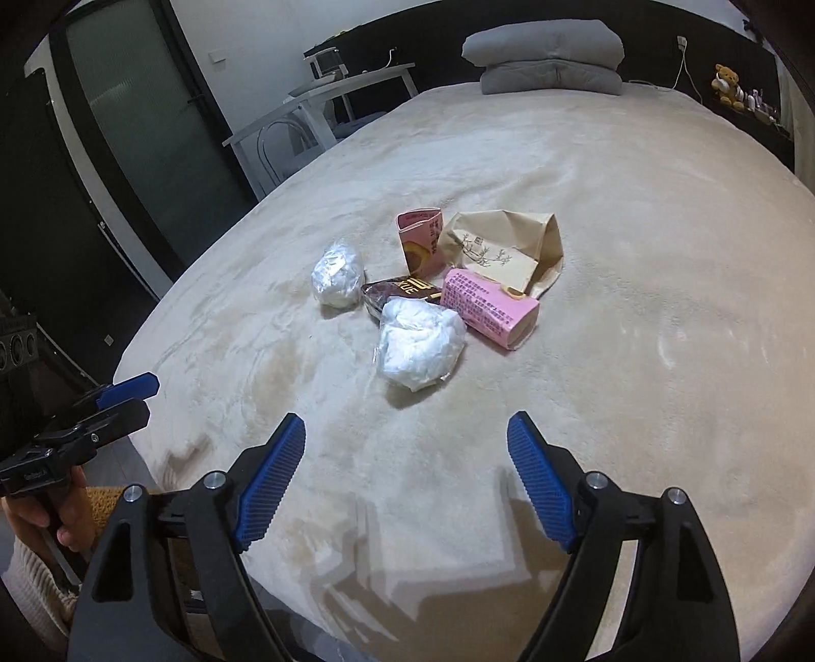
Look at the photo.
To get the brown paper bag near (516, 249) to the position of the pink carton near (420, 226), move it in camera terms 7cm left, 2cm up and 2cm forward.
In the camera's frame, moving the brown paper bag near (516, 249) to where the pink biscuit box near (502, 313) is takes 3cm left, 5cm down and 4cm back.
